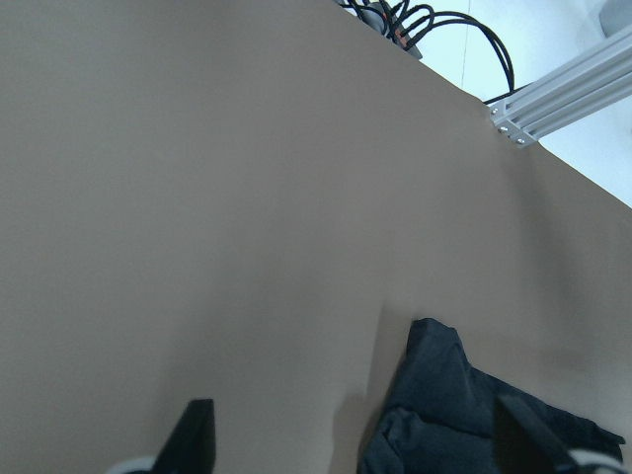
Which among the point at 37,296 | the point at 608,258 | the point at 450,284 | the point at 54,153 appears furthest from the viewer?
the point at 608,258

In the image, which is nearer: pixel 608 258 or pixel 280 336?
pixel 280 336

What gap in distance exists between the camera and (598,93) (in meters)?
0.491

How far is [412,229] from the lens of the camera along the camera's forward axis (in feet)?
1.522

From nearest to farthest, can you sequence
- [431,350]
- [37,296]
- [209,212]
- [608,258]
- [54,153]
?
[37,296] → [54,153] → [209,212] → [431,350] → [608,258]

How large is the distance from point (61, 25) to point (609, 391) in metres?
0.681

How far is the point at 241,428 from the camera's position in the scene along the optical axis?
0.312m

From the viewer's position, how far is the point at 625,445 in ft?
1.800

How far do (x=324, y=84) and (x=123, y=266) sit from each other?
10.63 inches

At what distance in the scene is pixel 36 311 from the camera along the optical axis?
0.273 metres

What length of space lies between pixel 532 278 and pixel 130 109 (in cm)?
46.5

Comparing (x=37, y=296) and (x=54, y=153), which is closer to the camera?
(x=37, y=296)

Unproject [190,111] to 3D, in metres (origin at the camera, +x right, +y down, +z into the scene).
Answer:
(-0.103, -0.104, 0.374)

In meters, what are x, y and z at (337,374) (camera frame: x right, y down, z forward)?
(0.017, 0.107, 0.365)

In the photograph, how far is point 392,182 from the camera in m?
0.471

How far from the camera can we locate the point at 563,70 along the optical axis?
0.515m

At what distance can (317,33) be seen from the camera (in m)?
0.477

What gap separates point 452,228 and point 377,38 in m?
0.233

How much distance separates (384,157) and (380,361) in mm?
209

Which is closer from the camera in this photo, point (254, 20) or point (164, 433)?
point (164, 433)

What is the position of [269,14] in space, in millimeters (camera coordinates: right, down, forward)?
(-46, -220, 449)

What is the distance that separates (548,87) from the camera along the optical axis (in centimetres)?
53.1

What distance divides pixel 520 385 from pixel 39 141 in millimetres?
480
